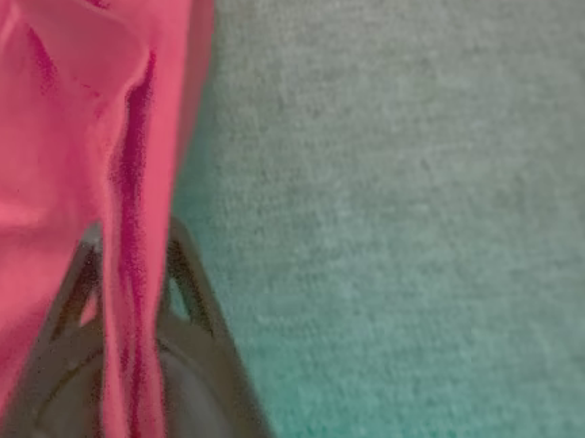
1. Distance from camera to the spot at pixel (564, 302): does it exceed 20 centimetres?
nope
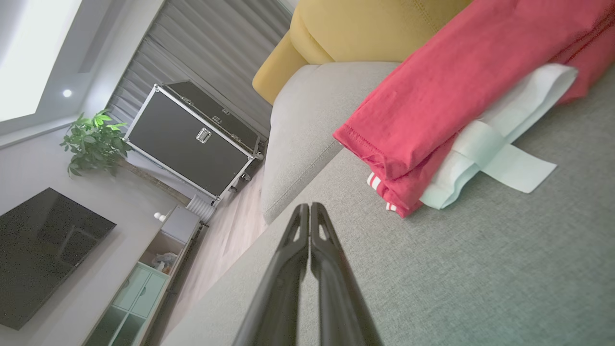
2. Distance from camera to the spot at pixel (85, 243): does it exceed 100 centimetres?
yep
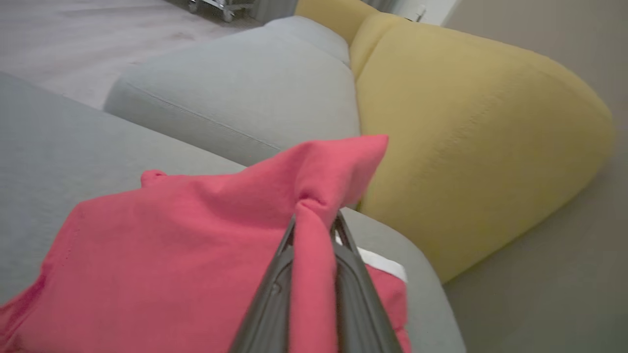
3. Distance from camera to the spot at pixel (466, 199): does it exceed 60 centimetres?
nope
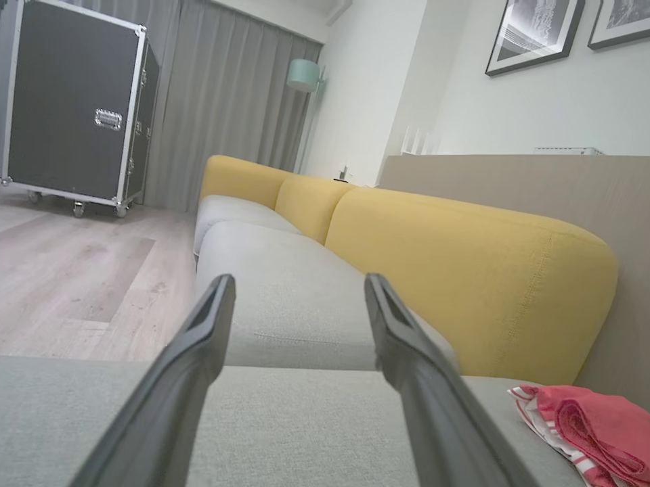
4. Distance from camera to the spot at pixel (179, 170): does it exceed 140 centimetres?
yep
